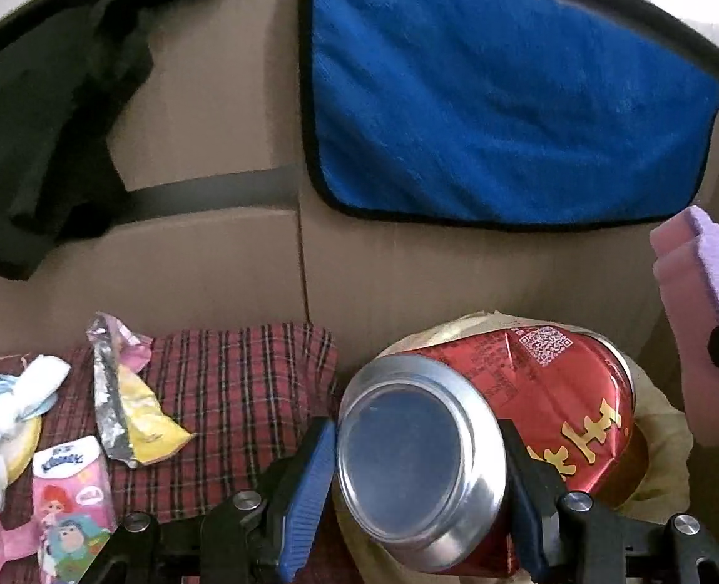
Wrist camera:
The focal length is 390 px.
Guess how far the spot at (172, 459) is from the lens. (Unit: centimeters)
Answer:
19.7 cm
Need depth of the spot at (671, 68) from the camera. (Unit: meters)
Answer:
0.191 m
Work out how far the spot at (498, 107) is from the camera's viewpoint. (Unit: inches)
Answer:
8.3 in
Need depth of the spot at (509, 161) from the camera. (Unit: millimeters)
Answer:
230 mm
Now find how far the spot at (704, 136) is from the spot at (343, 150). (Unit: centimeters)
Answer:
32.4 cm
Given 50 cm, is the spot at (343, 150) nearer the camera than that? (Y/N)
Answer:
Y
